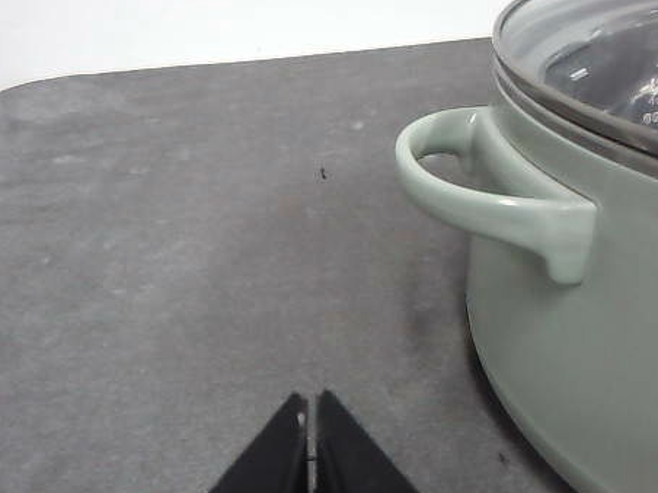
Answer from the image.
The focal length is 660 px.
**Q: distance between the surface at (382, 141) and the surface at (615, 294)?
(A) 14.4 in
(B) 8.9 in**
A

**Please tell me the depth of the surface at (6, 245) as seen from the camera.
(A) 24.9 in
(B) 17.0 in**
B

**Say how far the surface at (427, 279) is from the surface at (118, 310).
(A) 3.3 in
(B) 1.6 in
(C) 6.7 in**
C

